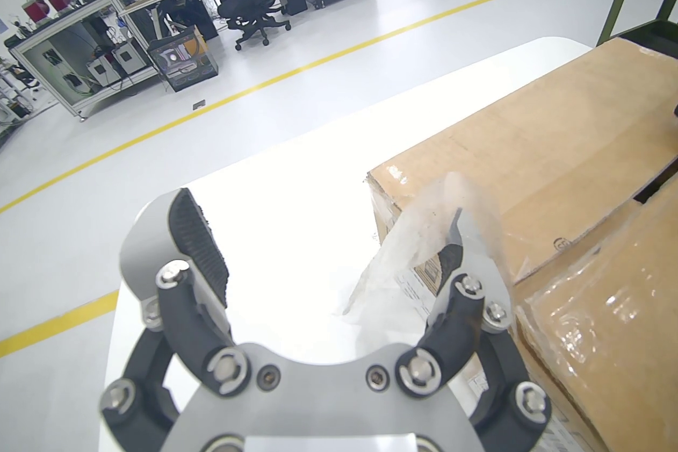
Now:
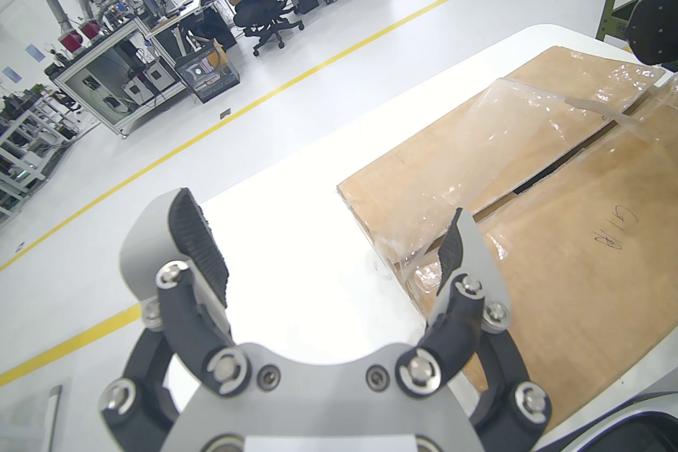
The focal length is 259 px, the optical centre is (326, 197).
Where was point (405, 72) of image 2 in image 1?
[392, 82]
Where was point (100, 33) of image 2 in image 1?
[70, 6]
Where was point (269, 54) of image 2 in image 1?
[252, 49]
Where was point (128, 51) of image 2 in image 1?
[98, 28]
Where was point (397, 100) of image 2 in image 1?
[404, 94]
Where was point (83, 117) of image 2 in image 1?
[39, 95]
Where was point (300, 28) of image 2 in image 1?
[287, 28]
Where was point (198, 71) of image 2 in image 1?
[173, 57]
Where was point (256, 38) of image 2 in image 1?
[240, 32]
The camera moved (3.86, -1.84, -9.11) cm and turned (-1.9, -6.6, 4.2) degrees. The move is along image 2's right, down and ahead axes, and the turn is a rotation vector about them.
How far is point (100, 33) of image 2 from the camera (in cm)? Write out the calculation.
Same point in image 1: (70, 6)
Lens distortion: too large to triangulate
Estimated depth ≈ 295.8 cm
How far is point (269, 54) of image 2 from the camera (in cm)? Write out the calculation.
Same point in image 1: (252, 49)
Lens distortion: small
Without the rotation = (252, 49) rotated by (1.9, 6.6, -4.2) degrees = (272, 47)
Disparity in y = 47 - 54 = -7 px, too small to triangulate
Estimated depth ≈ 283.7 cm
